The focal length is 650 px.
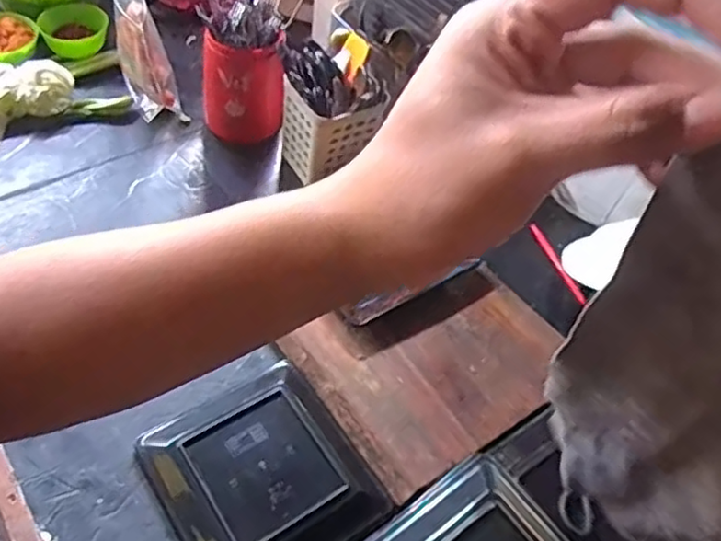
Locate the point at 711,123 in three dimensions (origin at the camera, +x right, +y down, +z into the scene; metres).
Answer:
(0.105, -0.045, 0.214)

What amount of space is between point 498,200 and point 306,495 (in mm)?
481

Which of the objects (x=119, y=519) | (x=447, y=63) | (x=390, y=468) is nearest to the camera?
(x=447, y=63)

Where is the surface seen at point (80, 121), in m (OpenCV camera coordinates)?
(-0.421, -0.224, 0.920)

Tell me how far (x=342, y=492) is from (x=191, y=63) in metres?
0.75

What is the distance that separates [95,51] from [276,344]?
61.2cm

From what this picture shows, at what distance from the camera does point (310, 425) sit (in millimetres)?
681

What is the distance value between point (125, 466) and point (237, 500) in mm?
121

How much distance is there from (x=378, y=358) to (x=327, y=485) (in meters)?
0.16

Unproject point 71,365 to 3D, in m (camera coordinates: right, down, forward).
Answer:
(-0.138, 0.046, 0.295)

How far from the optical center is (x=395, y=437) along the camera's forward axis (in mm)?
694

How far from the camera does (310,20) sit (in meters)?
1.12

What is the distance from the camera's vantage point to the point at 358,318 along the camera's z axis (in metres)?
0.75

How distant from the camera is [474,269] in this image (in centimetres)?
83.2

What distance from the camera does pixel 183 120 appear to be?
95.1 centimetres

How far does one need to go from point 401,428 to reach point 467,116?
52.3 centimetres

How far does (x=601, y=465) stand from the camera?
0.46 metres

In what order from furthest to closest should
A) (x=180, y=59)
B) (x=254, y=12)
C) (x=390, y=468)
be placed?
(x=180, y=59), (x=254, y=12), (x=390, y=468)

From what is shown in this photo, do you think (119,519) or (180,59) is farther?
(180,59)

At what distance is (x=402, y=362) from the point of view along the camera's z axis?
74.0 cm

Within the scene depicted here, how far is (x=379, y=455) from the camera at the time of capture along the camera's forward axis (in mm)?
683

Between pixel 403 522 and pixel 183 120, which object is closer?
pixel 403 522

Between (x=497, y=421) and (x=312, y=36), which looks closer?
(x=497, y=421)
